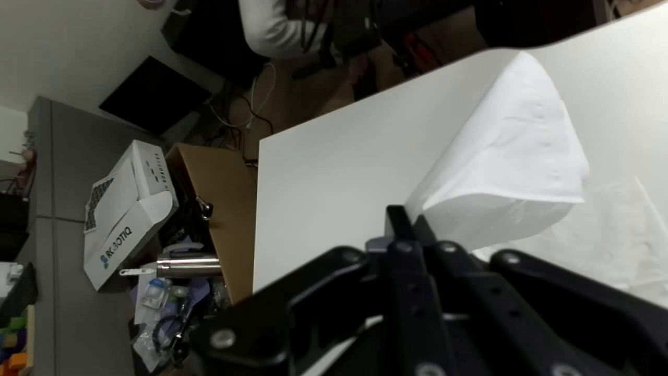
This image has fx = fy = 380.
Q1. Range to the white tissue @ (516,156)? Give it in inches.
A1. 6.6 in

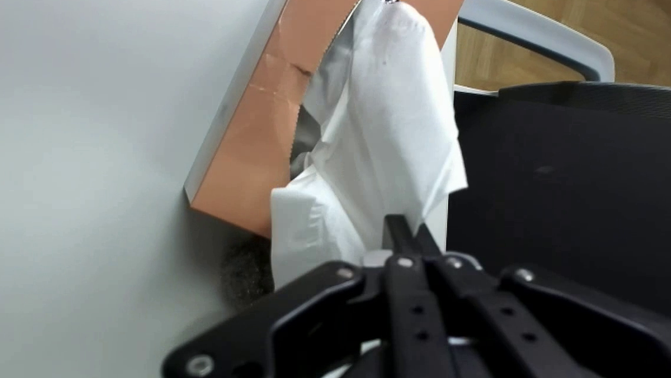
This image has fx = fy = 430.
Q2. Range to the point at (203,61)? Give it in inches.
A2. 14.9 in

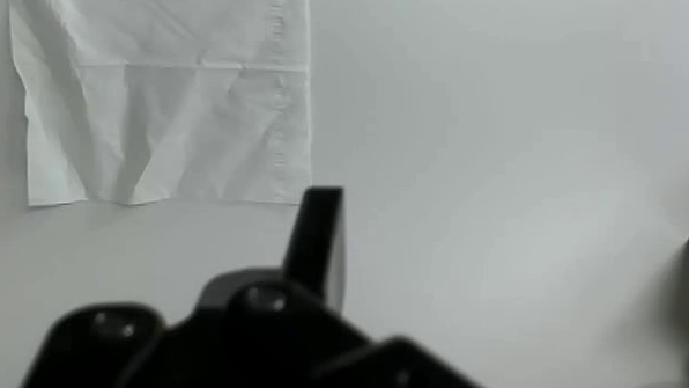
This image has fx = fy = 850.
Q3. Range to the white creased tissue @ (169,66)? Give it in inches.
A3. 24.5 in

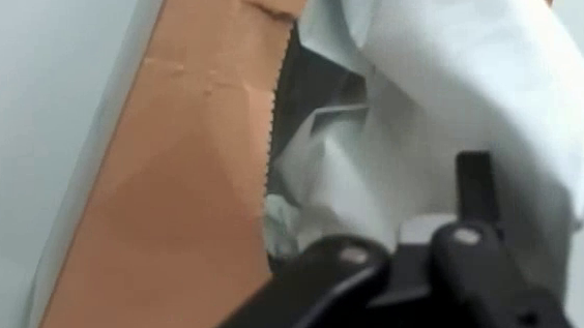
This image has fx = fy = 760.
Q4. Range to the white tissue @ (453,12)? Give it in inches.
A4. 7.2 in

